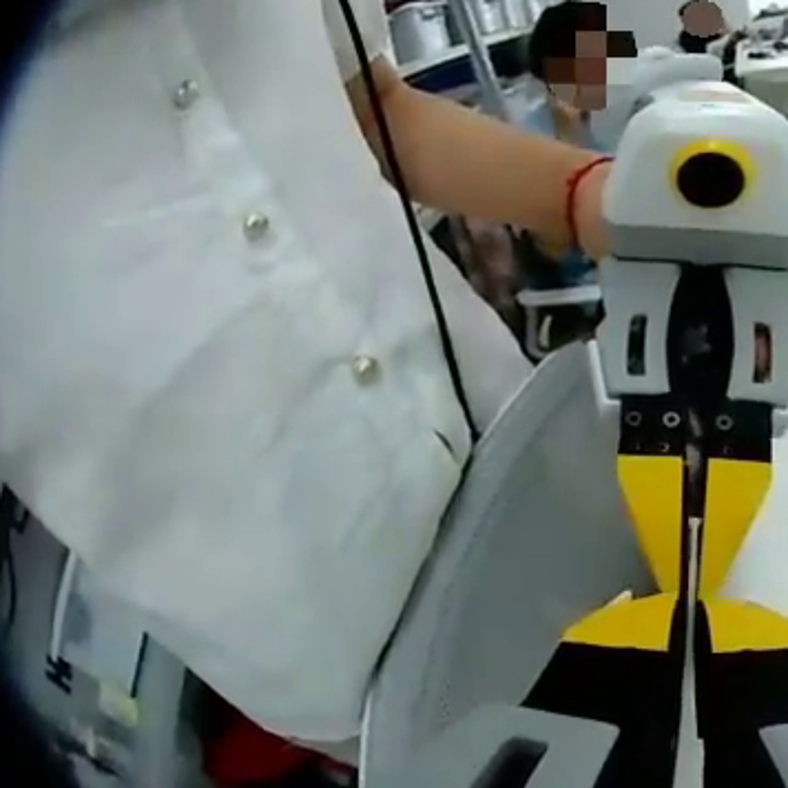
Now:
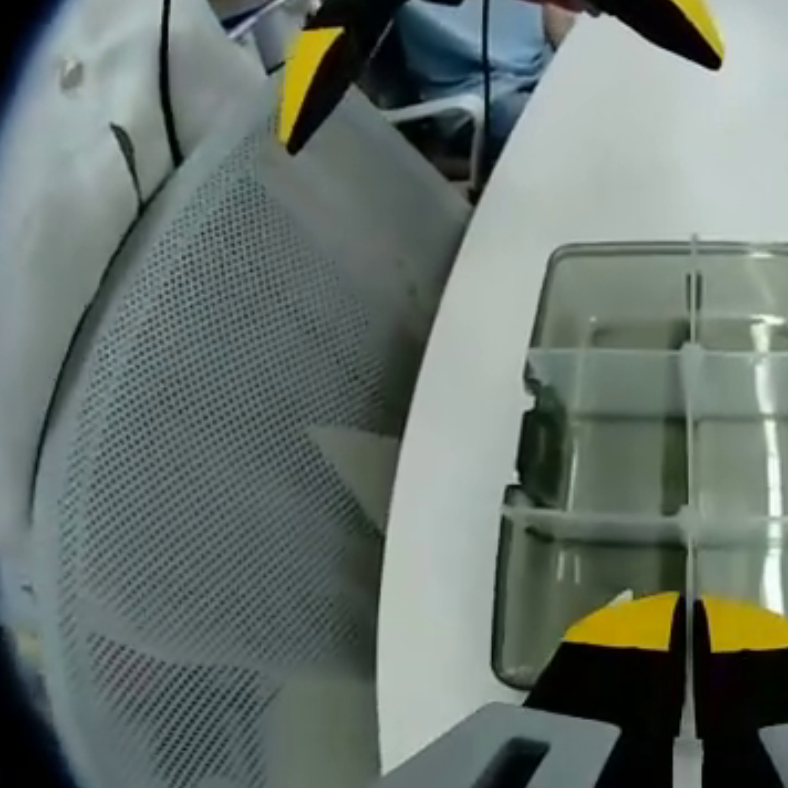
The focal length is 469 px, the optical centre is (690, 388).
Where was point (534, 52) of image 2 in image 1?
hidden
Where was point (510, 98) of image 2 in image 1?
hidden
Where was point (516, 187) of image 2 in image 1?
hidden
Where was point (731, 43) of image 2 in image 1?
out of view
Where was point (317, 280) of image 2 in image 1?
[609, 532]
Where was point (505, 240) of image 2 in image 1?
hidden
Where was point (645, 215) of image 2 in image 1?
out of view
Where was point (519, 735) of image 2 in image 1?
on the gripper
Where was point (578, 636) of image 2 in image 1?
on the gripper
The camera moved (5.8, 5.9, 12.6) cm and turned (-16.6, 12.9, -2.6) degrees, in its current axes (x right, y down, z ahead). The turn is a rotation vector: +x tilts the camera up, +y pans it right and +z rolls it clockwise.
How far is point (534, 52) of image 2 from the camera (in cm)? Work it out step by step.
Same point in image 1: hidden, so can't triangulate
Estimated depth ≈ 74.0 cm
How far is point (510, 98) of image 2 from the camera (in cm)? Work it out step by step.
Same point in image 1: hidden, so can't triangulate
Estimated depth ≈ 70.5 cm
